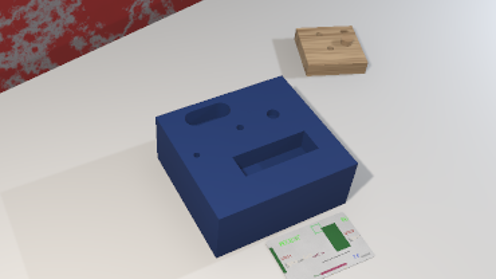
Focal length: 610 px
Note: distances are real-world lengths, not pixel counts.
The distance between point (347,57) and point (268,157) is 212 mm.
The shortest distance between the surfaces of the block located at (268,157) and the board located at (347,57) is 80 mm.
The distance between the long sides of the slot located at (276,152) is 25 mm.
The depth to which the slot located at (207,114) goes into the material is 21 mm.
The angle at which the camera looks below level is 47°.
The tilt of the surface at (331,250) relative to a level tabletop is 0°.
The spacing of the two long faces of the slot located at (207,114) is 20 mm.
